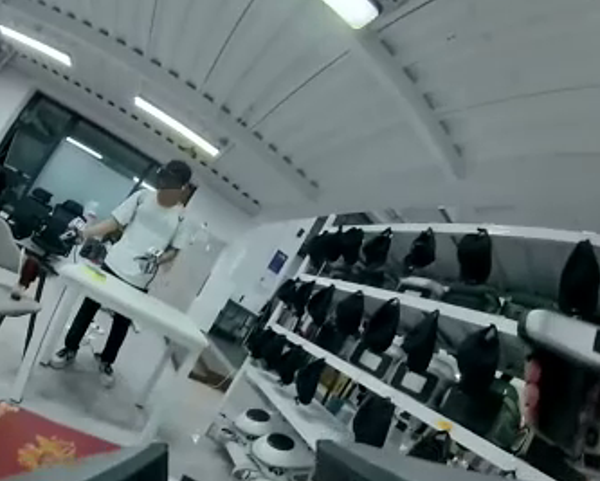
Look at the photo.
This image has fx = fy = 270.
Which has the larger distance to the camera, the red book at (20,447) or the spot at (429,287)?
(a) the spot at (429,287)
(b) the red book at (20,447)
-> (a)
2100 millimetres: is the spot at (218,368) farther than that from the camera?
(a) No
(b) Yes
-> (b)
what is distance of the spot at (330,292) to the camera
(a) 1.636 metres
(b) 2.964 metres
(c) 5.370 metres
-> (a)
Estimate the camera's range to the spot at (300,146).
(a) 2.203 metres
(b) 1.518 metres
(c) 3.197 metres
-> (c)
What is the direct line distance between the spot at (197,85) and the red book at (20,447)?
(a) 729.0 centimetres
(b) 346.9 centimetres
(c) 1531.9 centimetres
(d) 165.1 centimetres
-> (b)
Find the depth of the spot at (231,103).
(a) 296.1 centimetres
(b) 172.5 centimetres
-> (a)
